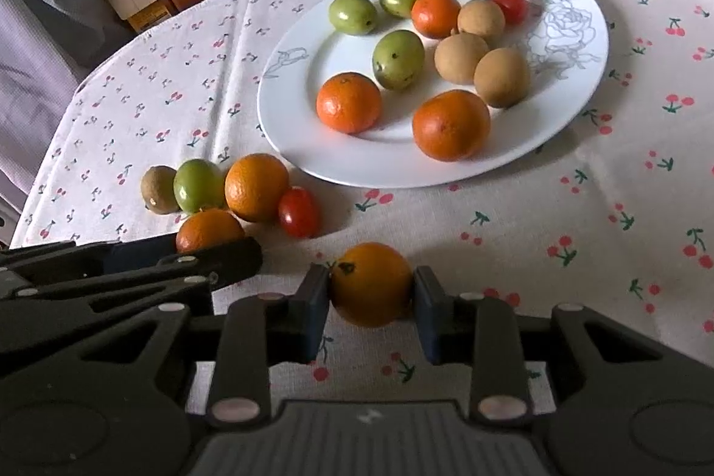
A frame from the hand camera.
Out of the red tomato seen at (298, 207) and the orange seen at (372, 276), the one further from the camera is the red tomato.
The red tomato seen at (298, 207) measures two centimetres across.
The straight-line distance between the orange seen at (372, 276) and the red tomato seen at (298, 207) is seven centimetres.
